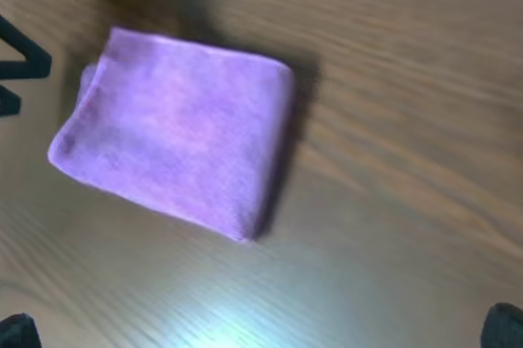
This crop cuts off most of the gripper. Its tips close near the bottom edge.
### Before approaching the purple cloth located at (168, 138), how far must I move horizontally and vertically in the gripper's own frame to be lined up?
5.6 cm to the left, 3.0 cm down

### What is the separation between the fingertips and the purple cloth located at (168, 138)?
approx. 22.2 cm

